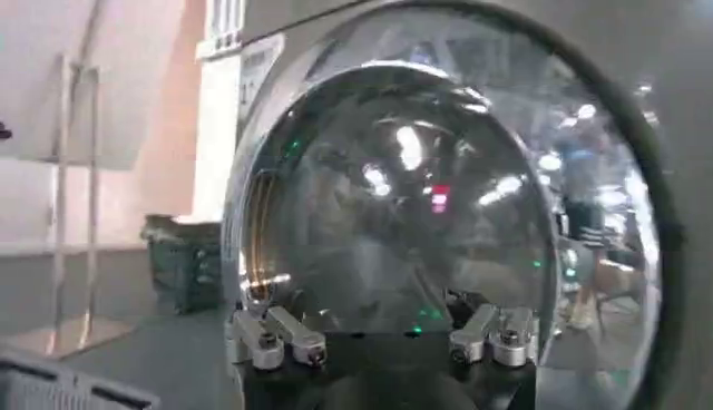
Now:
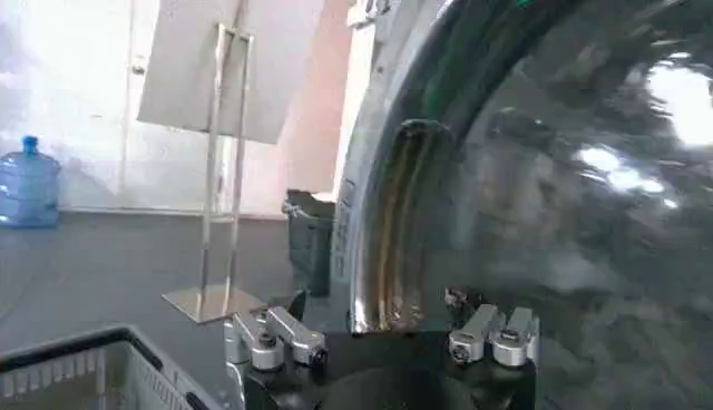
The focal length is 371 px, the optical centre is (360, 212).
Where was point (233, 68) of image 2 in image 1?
[80, 99]
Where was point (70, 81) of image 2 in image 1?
out of view
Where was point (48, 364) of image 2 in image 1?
out of view
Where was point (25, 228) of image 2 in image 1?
out of view
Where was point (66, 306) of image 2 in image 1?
out of view
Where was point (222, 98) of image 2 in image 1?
[70, 129]
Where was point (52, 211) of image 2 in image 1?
out of view
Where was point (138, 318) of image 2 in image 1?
out of view
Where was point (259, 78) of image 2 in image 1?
[111, 109]
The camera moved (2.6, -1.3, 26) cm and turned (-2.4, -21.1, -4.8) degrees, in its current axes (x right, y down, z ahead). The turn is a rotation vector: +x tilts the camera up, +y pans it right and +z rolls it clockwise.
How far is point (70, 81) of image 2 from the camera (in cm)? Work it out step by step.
In image 1: out of view, so can't triangulate
Depth by eye ~ 224.8 cm
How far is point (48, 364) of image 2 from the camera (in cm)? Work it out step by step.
In image 1: out of view, so can't triangulate
Depth by eye ~ 62.5 cm
